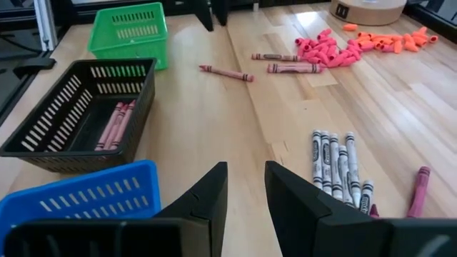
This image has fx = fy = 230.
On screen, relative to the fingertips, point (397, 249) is lower.
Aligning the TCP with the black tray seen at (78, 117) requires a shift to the left.
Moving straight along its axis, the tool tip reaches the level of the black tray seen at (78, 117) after 18 cm.
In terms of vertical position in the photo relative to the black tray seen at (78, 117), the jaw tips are further down.
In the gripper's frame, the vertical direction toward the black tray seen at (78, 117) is down.
